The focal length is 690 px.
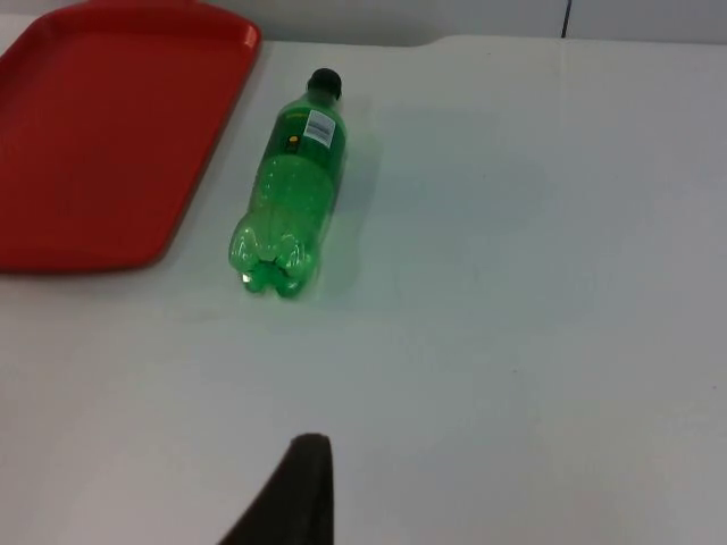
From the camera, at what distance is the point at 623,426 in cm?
43.2

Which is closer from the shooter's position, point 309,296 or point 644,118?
point 309,296

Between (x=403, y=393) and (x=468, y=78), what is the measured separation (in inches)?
14.38

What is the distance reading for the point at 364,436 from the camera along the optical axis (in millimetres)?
433

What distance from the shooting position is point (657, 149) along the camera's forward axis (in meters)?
0.601

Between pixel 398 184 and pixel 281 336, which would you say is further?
pixel 398 184

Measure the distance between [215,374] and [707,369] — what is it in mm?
324

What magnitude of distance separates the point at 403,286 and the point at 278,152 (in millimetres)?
141

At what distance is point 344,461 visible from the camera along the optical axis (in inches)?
16.66

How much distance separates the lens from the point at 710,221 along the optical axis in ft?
1.781

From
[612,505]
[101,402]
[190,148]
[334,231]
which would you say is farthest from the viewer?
[190,148]

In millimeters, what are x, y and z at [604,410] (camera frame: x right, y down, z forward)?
(153, 75, 440)

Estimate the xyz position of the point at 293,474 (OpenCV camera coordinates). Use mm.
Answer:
(-10, 26, 99)

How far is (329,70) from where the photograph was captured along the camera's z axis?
2.064 feet

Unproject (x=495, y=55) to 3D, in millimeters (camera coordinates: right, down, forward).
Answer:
(135, -240, 705)

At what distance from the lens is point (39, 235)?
0.556m

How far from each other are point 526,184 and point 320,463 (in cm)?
51.0

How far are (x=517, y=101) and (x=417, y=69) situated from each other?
0.108 metres

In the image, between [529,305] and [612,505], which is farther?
[529,305]

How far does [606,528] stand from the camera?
0.391 m

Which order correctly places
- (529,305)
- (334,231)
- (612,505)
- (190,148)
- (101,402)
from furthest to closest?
(190,148) > (334,231) > (529,305) > (101,402) > (612,505)

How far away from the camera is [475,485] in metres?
0.411

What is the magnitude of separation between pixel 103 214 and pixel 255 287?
0.163 m
